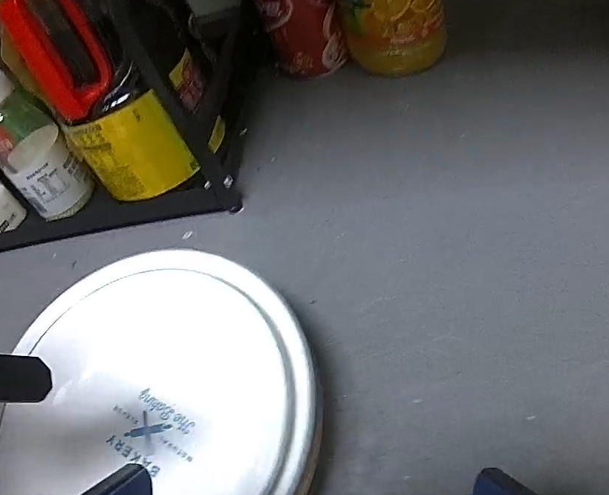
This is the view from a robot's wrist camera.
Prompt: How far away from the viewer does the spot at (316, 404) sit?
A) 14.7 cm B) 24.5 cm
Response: B)

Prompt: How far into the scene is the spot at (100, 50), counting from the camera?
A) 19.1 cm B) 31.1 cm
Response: B)

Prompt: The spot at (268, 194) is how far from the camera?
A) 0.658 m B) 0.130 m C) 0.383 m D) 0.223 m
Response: C)

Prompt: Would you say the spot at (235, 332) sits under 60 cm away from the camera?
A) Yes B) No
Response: A)

